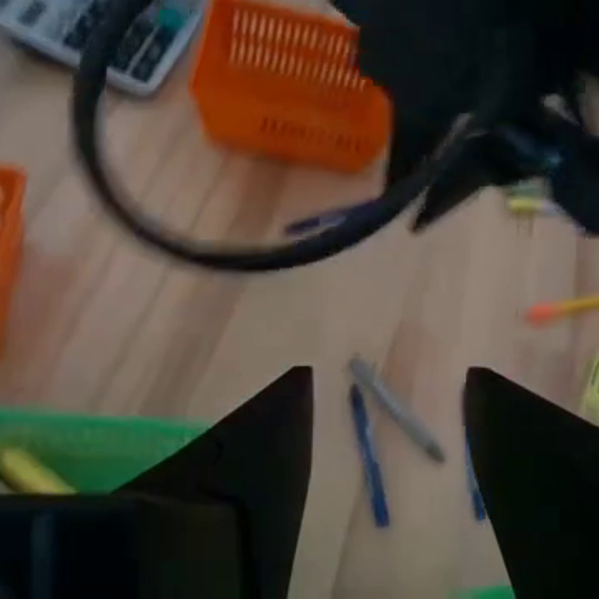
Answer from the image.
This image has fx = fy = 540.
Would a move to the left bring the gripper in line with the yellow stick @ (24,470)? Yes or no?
Yes

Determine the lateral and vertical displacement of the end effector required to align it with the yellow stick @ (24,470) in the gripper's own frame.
0.175 m left, then 0.116 m down

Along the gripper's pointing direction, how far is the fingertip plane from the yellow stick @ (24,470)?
0.128 m

